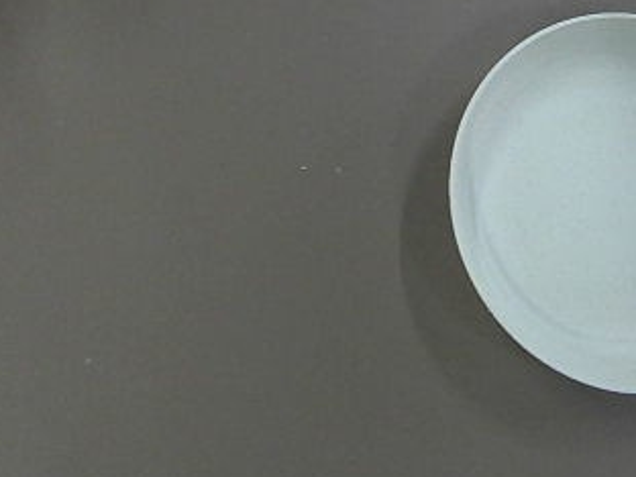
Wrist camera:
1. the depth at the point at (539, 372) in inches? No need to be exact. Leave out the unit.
20
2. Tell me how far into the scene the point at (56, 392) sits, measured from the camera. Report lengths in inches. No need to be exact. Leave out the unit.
18
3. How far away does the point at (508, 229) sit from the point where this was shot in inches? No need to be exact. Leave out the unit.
20
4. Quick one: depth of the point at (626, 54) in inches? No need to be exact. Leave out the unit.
20
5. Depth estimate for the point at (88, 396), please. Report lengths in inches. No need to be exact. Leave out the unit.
18
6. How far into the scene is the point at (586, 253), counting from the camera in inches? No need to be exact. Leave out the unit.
20
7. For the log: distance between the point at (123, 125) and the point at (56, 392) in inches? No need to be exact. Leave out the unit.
5
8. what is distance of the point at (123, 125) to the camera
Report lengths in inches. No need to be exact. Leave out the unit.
19
